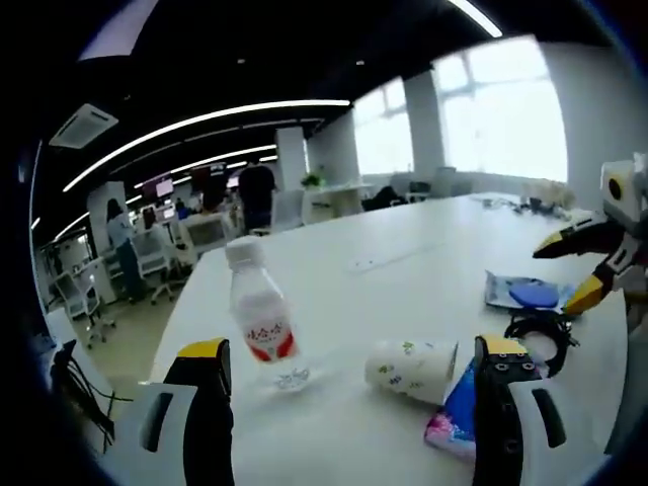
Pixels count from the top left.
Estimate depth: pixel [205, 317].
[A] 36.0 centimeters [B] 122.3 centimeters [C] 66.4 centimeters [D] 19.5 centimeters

[A] 36.0 centimeters

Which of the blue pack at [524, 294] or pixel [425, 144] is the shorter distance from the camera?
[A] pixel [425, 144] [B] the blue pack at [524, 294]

[B] the blue pack at [524, 294]

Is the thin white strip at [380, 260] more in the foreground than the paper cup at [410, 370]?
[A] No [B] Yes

[A] No

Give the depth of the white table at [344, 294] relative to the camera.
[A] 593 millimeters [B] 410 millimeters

[B] 410 millimeters

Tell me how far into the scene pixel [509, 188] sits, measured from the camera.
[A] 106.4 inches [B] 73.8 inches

[B] 73.8 inches

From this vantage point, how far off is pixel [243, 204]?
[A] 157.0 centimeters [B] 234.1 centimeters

[B] 234.1 centimeters

